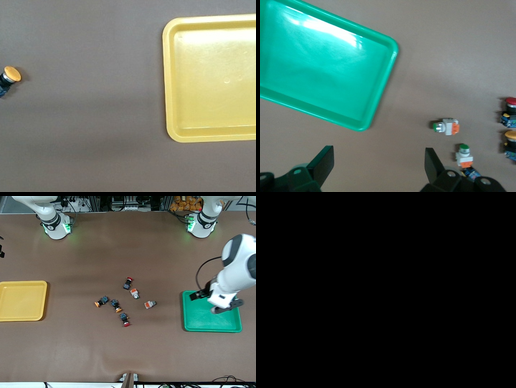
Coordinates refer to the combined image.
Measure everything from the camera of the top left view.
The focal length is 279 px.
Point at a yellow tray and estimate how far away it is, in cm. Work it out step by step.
Position in the image: (174, 80)
Endpoints: (243, 14), (249, 140)
Size in the image = sqrt((249 - 243)^2 + (140 - 14)^2) = 126 px
Actual size: about 26.5 cm
Depth = focal length * actual size / size in the image = 279 * 26.5 / 126 = 58.7 cm
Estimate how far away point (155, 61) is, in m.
0.604
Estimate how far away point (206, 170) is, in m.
0.657
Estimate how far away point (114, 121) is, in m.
0.637
